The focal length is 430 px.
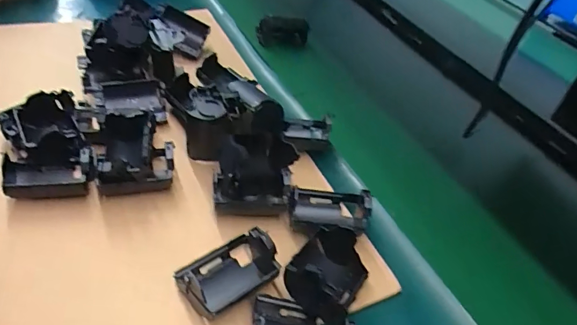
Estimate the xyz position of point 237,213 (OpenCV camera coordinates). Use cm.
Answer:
(-4.7, 4.6, 38.7)

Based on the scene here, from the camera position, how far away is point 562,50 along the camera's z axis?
95.1cm

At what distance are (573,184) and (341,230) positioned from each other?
0.342m

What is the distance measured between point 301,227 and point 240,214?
58mm

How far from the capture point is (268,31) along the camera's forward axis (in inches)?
25.98

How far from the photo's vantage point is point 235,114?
42.2 centimetres

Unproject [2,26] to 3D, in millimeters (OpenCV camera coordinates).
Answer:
(-395, -187, 575)

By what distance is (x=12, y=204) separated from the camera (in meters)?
0.367

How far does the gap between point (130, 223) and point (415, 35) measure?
556 mm

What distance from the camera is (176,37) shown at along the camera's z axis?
476mm

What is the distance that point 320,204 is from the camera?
409 millimetres

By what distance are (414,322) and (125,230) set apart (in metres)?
0.250

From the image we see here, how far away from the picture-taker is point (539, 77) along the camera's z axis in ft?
2.712

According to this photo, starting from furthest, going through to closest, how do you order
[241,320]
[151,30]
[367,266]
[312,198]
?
[151,30] → [312,198] → [367,266] → [241,320]

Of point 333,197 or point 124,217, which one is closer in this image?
point 124,217

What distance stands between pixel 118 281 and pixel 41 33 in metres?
0.430

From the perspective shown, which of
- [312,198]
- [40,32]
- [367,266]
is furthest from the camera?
[40,32]

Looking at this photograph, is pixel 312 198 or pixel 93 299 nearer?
pixel 93 299

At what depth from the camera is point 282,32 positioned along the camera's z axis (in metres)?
0.659

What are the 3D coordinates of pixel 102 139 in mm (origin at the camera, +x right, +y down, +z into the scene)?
(-184, -23, 416)

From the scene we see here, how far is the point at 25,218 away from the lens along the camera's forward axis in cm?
36.4

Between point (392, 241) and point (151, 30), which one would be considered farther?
point (151, 30)

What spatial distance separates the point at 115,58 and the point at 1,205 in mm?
200
